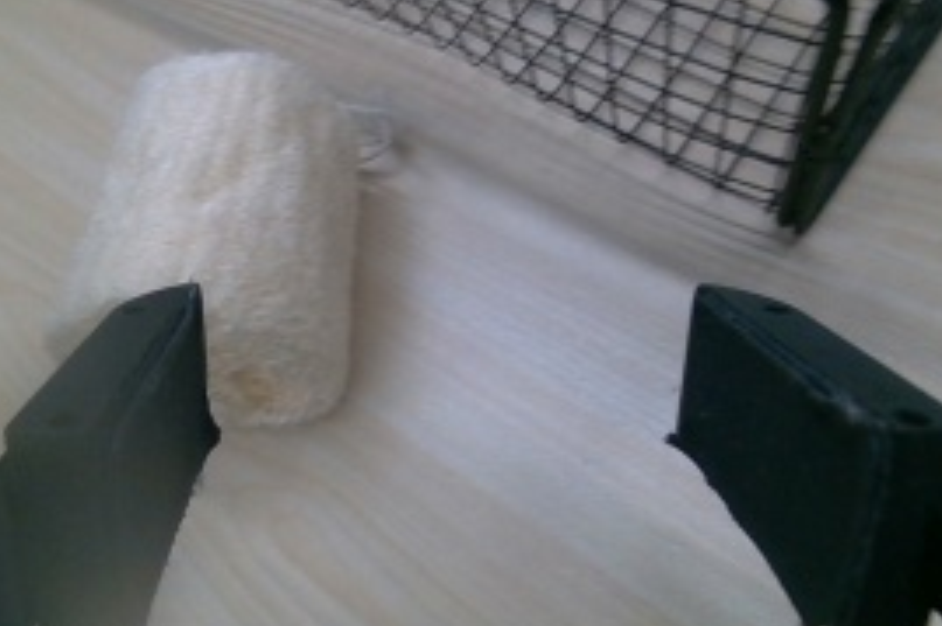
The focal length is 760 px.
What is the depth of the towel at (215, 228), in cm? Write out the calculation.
Physical span: about 6.0 cm
Opposite edges: (104, 187), (351, 278)
Span in pixels = sqrt((351 - 104)^2 + (278 - 187)^2) = 263 px
Depth = focal length * physical span / span in pixels = 760 * 6.0 / 263 = 17.3 cm
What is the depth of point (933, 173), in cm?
17.1
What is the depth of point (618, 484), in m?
0.165
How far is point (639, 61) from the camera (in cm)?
20.8
